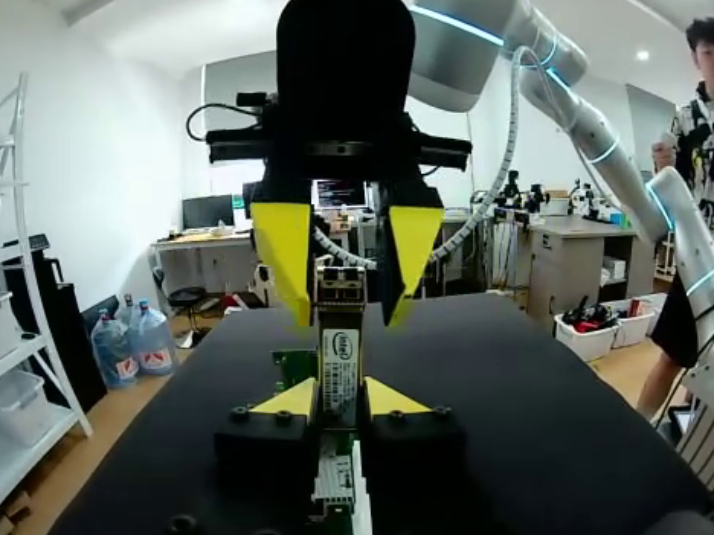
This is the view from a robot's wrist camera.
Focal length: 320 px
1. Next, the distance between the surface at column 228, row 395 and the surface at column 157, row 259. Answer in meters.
2.615
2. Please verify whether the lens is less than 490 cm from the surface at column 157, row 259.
yes
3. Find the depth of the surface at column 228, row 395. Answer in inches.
16.7
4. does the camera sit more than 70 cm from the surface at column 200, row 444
no
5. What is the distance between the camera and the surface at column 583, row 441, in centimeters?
26.4
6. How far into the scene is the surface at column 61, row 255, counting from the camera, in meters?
1.389
